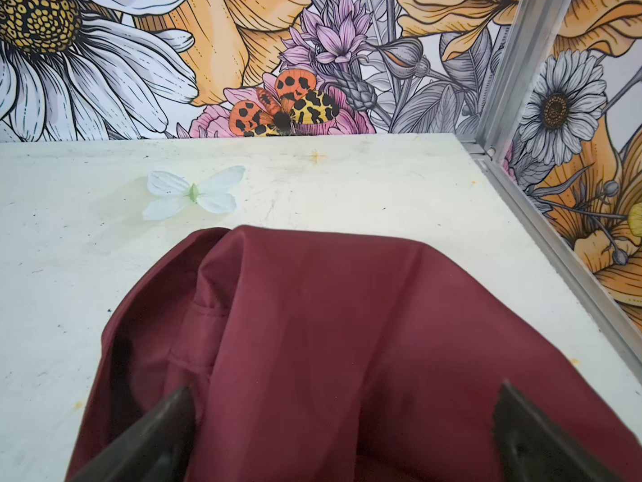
How far ahead, along the approach direction, is the printed butterfly at pixel <193, 193> from the gripper fingers?
A) 480 mm B) 242 mm
B
Where is the printed butterfly at pixel <193, 193> left-right relative to the gripper fingers, and how far?
A) 155 mm to the right B) 155 mm to the left
B
